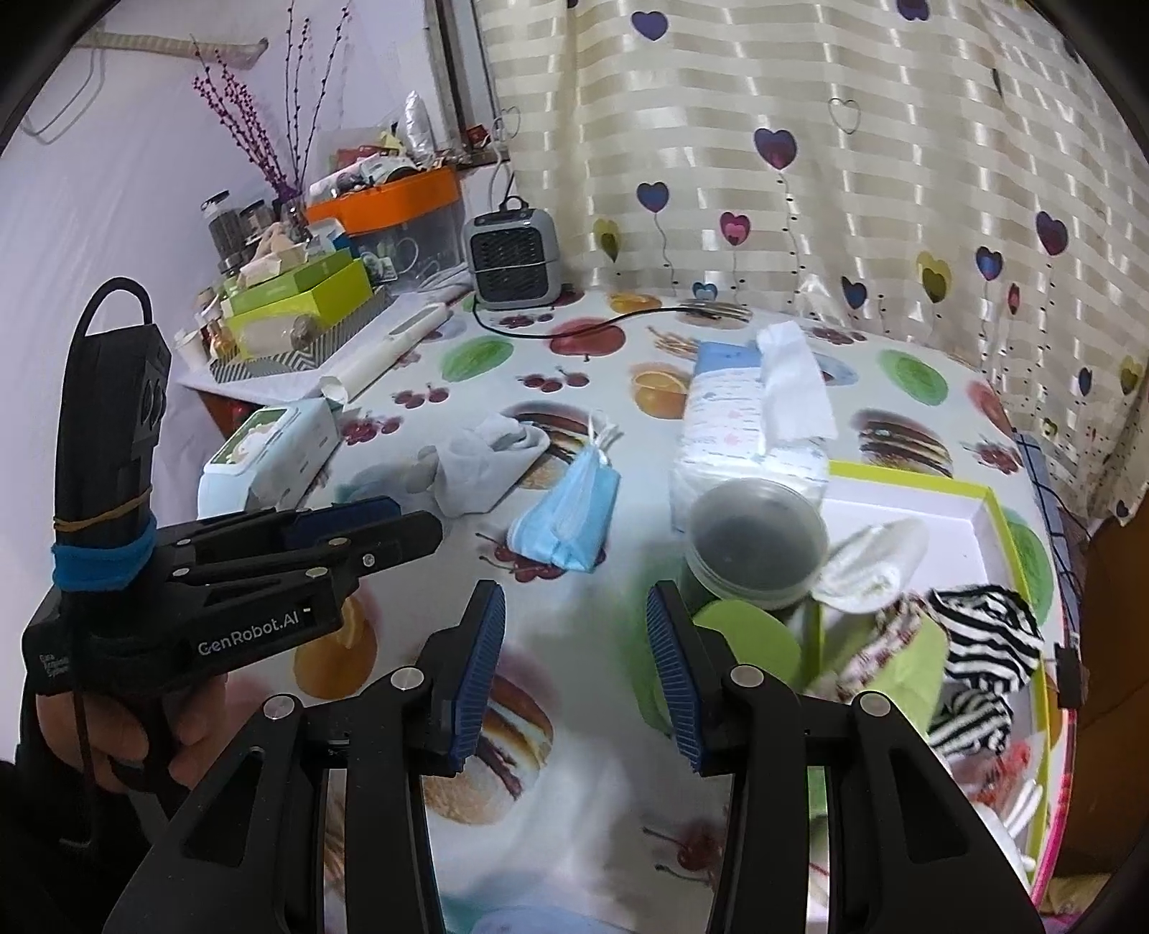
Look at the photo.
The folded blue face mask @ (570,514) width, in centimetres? 4.6 centimetres
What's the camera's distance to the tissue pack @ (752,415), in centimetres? 22.6 centimetres
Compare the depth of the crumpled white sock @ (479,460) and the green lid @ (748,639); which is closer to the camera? The green lid
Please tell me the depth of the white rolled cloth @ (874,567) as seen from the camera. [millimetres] 157 millimetres
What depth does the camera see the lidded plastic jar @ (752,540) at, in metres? 0.185 metres
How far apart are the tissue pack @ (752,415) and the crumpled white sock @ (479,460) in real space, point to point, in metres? 0.166 metres
